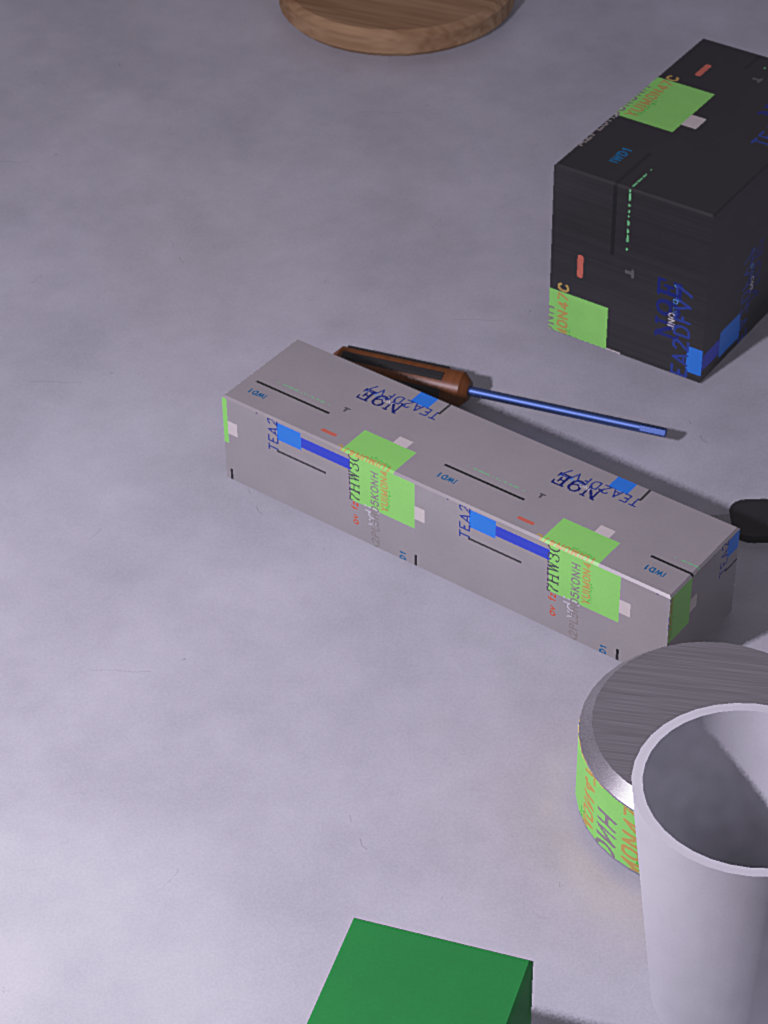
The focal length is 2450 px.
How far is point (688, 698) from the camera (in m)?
0.773
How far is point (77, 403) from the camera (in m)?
0.957
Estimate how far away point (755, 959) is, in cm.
67.3
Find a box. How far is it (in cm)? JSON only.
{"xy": [668, 217], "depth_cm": 92.5}
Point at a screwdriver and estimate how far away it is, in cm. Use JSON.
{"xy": [463, 388], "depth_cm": 94.3}
